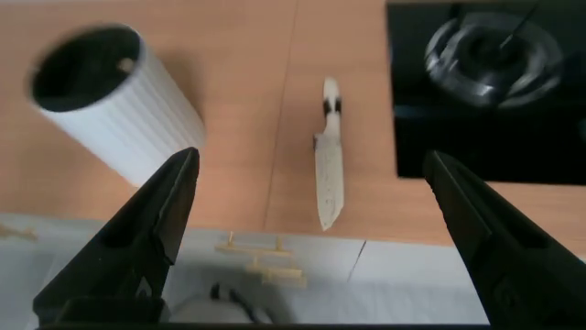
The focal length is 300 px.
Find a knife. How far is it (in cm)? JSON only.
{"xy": [328, 170], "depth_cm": 45.2}
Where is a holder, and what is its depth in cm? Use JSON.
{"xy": [110, 100], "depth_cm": 32.7}
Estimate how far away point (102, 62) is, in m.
0.374
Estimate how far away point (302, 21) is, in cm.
62.3
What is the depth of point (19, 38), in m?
0.707
